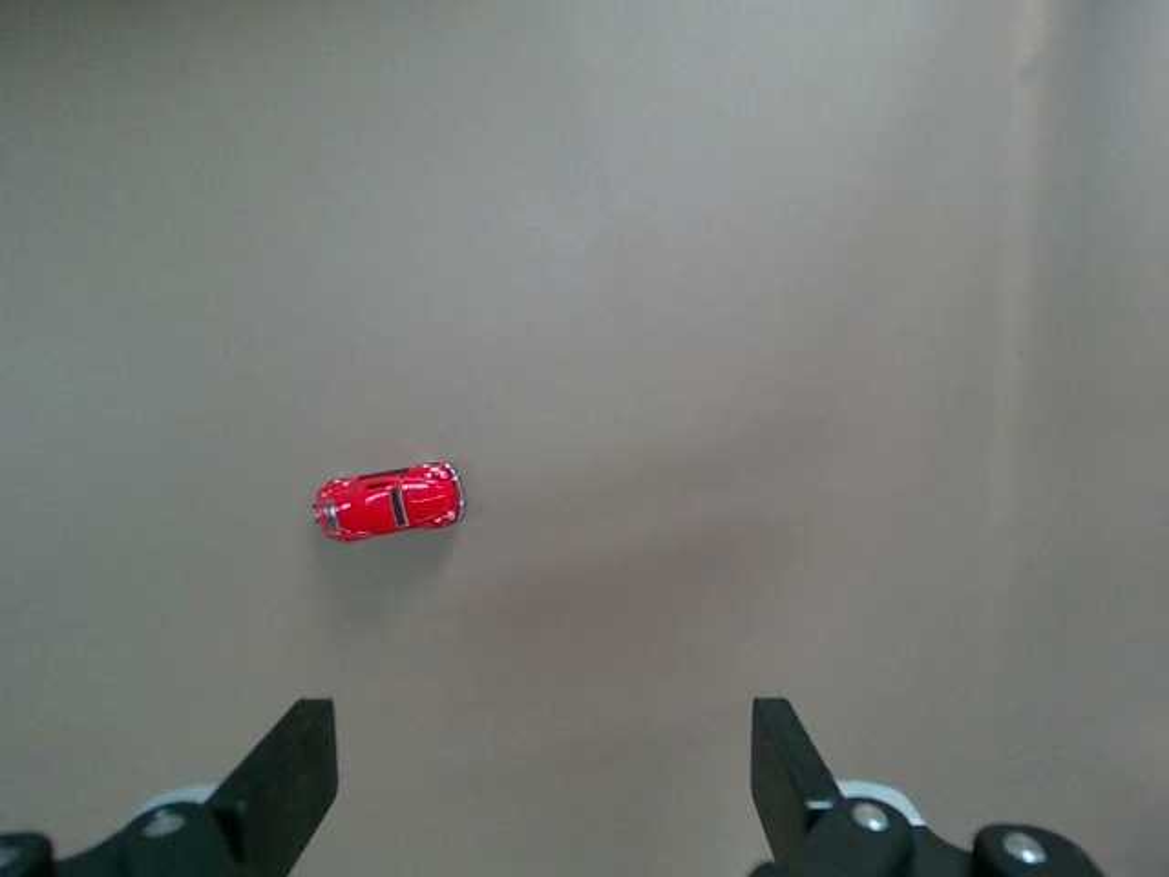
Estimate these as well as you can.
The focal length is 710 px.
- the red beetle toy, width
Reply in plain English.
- It measures about 4.4 cm.
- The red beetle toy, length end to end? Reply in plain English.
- 10.2 cm end to end.
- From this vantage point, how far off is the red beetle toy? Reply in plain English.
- It's roughly 49.8 cm from the lens.
